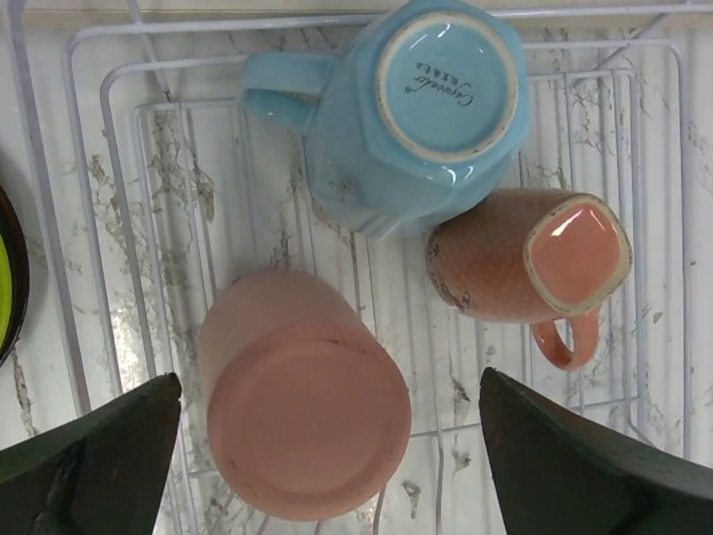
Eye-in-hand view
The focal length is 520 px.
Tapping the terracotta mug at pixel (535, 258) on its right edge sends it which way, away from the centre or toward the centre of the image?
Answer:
toward the centre
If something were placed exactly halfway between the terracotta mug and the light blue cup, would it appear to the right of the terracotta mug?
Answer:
no
